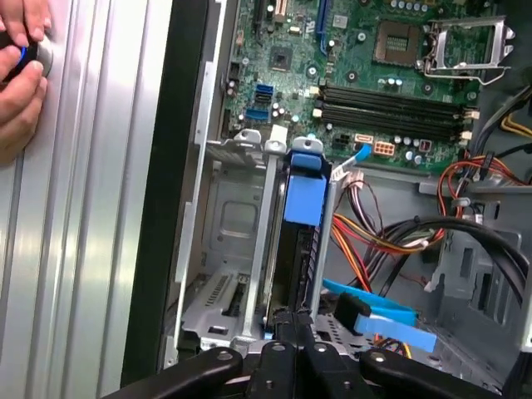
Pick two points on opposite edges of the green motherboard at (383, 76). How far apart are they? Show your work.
Physical size ≈ 24.2 cm
Edges: (232, 56), (478, 89)
Size in the image = √((478 - 232)² + (89 - 56)²) = 248 px
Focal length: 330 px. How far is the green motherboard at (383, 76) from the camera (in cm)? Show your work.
Distance from the camera = focal length · physical size / size in the image = 330 · 24.2 / 248 = 32.2 cm
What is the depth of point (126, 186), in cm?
34.9
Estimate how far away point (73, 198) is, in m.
0.35
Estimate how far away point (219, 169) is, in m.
0.34
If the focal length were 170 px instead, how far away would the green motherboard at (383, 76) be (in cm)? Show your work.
Distance from the camera = focal length · physical size / size in the image = 170 · 24.2 / 248 = 16.6 cm
